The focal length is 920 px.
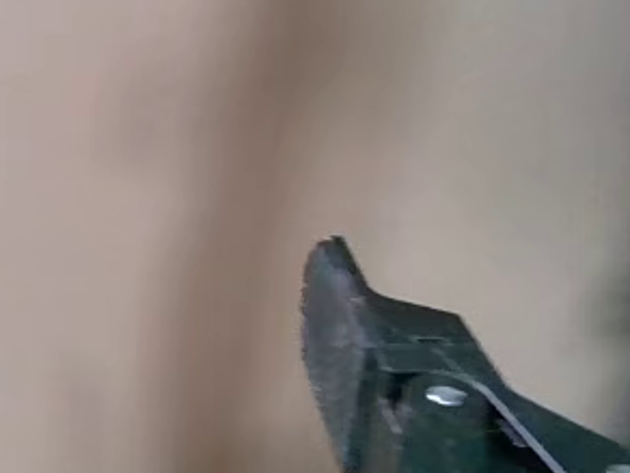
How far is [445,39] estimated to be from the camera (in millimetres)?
292

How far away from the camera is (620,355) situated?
282mm

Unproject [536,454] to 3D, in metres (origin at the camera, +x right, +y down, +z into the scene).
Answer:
(0.024, 0.026, 0.119)

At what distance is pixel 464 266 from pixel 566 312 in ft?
0.092

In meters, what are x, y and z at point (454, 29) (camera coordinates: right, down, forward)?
(0.037, -0.061, 0.291)

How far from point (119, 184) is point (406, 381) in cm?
19.6

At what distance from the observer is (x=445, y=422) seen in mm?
118

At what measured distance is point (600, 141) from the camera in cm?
28.3

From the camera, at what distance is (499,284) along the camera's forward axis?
28.7 cm

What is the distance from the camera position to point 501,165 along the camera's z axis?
288mm

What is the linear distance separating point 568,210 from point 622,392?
0.051 meters

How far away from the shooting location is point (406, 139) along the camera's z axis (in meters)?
0.294

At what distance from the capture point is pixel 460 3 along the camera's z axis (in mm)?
291

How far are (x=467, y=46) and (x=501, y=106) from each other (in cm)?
2.0

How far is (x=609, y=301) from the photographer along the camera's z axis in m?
0.282

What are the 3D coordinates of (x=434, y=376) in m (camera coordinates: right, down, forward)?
(0.014, 0.018, 0.127)
